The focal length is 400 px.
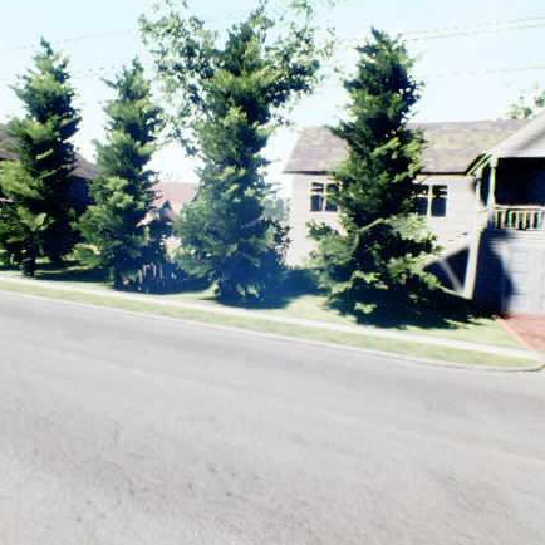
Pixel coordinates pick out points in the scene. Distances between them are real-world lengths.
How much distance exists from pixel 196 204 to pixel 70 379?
10.2 m

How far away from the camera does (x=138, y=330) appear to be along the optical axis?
1090 cm

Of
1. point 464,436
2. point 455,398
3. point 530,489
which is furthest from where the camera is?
point 455,398

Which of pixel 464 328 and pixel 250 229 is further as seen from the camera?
pixel 250 229

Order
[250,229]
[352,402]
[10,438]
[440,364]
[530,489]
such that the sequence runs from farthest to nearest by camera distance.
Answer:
[250,229]
[440,364]
[352,402]
[530,489]
[10,438]

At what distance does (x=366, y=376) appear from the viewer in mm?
9122

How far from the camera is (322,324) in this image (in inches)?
550

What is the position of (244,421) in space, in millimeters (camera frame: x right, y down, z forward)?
(-458, 2142, 6140)

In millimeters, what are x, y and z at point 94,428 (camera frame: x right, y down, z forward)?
(-2378, 2051, 5324)

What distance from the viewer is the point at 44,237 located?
62.0 feet

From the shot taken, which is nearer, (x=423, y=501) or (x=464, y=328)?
(x=423, y=501)

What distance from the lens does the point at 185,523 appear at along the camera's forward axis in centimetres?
389

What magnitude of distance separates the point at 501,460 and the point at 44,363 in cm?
757

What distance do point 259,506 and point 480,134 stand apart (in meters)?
27.9

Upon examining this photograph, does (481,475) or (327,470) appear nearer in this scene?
(327,470)

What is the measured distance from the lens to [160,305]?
14.5 m

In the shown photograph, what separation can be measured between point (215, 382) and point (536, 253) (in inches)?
653

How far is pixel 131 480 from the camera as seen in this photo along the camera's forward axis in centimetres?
438

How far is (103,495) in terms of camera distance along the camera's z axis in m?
4.07

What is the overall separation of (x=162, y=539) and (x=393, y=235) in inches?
491

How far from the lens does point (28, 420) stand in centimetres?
531

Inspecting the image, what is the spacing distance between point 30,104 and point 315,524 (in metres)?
21.7

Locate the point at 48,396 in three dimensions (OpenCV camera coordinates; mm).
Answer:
(-3506, 1908, 6107)
